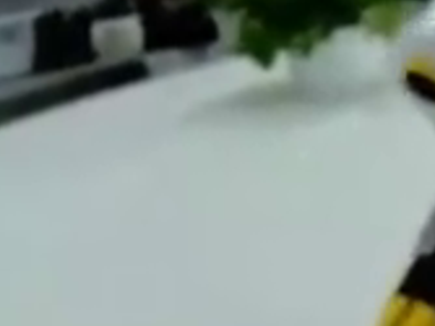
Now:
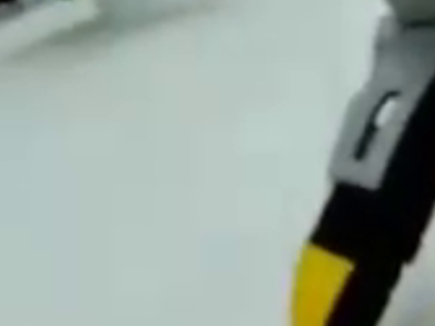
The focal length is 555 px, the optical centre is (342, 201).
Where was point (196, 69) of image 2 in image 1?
[355, 153]
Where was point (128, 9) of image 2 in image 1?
[317, 84]
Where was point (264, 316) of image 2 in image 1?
[342, 315]
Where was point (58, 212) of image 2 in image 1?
[243, 238]
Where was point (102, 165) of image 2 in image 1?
[276, 214]
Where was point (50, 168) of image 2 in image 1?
[241, 208]
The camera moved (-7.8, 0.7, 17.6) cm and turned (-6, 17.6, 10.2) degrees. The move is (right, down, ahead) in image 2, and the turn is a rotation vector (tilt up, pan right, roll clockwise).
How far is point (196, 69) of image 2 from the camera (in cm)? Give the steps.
Match in image 1: (355, 153)
Lens distortion: too large to triangulate
Depth by eye: about 49.3 cm
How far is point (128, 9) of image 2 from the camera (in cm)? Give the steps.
Match in image 1: (317, 84)
Lens distortion: too large to triangulate
Depth by eye: about 72.7 cm
